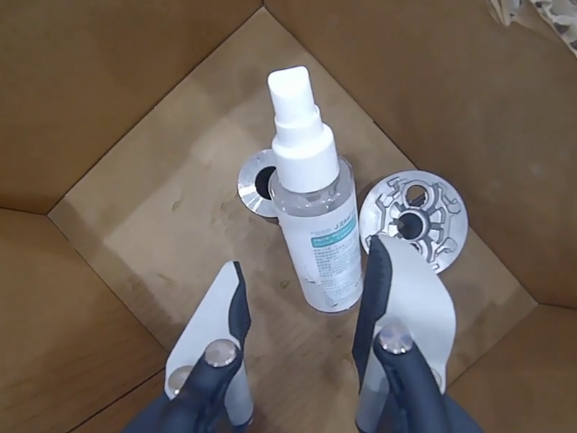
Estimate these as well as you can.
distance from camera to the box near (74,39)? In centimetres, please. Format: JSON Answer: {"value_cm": 15.6}
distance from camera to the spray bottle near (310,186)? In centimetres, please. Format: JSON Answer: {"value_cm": 14.5}
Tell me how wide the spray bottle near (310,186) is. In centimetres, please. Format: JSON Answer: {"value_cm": 3.7}
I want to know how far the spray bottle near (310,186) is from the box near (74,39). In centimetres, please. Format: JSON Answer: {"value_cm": 13.5}
